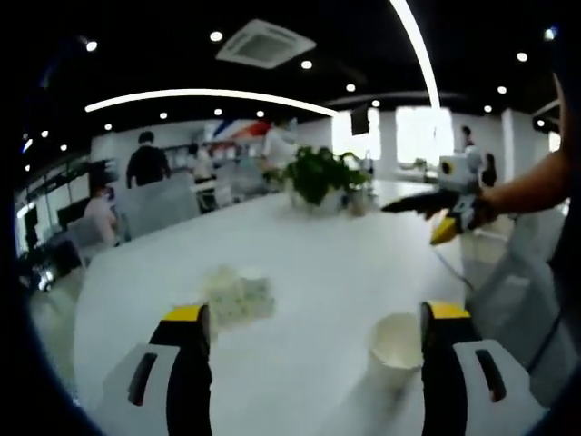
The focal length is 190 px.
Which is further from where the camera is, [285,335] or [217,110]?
[217,110]

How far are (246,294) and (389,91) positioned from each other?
497.6 centimetres

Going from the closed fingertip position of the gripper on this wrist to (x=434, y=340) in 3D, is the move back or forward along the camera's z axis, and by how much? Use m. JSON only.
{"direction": "back", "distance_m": 0.062}

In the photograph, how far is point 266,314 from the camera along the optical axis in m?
0.311

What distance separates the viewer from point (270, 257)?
515mm

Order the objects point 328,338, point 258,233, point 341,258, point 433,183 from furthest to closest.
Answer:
point 433,183 → point 258,233 → point 341,258 → point 328,338

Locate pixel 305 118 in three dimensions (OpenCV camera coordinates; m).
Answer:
(-0.140, -3.488, 5.804)

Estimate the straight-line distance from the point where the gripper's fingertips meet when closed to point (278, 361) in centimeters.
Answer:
17.7

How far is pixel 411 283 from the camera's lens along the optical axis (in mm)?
358

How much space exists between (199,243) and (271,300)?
1.506ft

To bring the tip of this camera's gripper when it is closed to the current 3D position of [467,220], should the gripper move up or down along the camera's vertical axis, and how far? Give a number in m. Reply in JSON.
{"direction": "up", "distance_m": 0.055}

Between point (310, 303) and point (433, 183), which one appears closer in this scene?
point (310, 303)

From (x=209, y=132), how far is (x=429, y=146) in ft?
19.146

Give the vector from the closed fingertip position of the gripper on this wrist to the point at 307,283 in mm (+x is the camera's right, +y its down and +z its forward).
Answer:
(-2, 78, 274)

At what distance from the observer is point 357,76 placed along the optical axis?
323.4 cm

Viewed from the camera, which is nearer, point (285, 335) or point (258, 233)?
point (285, 335)

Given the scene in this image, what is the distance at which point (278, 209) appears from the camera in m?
1.000

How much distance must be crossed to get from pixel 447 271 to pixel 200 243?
0.767 metres

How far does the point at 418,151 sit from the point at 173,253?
17.678ft

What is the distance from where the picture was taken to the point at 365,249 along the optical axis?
1.729ft

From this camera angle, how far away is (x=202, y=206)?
2.489 metres

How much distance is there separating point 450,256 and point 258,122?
603.5 cm

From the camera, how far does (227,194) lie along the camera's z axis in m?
2.537

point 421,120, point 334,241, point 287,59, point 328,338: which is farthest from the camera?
point 421,120

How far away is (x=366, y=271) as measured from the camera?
426mm

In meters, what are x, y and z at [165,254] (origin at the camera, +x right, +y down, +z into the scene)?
(-0.504, 0.110, 0.535)

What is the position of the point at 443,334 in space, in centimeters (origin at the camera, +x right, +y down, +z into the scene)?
(6.1, 5.1, 6.2)
